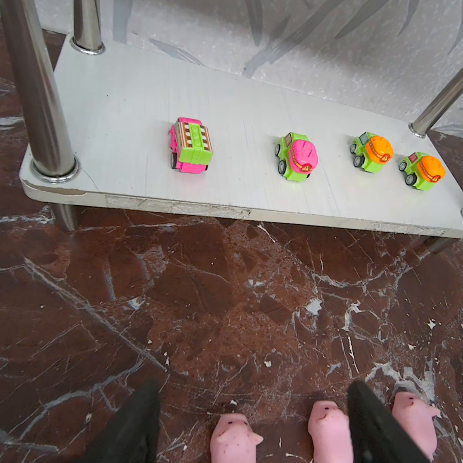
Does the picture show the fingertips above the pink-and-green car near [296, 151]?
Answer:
No
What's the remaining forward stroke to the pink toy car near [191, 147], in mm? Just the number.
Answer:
176
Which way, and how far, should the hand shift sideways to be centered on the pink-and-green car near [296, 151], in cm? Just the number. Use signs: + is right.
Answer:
+4.0
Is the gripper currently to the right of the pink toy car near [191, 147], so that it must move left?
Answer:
Yes
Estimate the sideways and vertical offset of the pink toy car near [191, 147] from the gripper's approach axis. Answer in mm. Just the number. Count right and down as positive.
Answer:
-48, -33
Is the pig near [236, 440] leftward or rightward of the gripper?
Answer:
left
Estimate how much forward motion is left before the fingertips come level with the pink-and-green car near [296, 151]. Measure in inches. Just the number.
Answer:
8.8
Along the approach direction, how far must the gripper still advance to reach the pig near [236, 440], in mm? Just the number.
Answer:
62
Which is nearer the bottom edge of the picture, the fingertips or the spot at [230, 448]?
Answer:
The spot at [230, 448]
